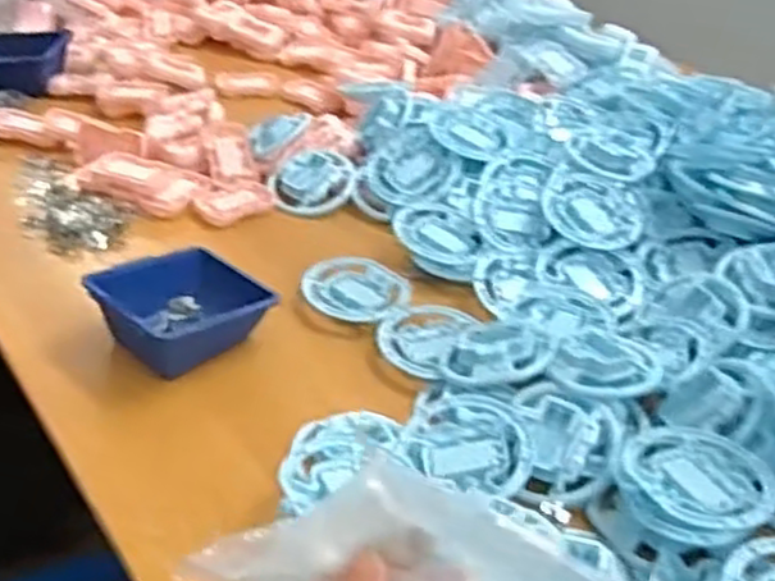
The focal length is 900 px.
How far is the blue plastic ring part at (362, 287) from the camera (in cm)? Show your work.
Edge pixels: (299, 291), (411, 291)
Actual size: about 11.3 cm
Size in the image = 411 - 299 = 112 px
Depth = focal length * actual size / size in the image = 900 * 11.3 / 112 = 90.8 cm
